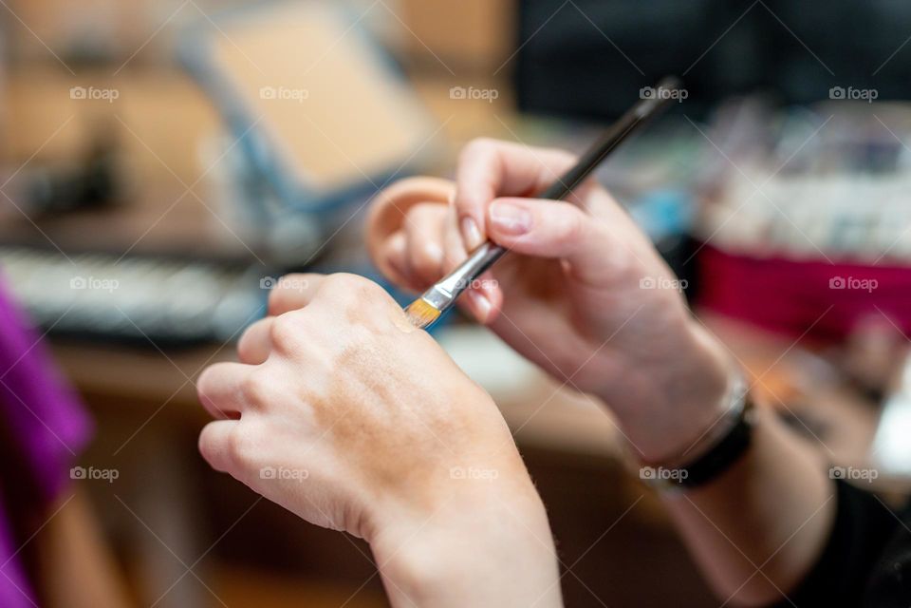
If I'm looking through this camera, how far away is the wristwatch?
Depth: 56.8 cm.
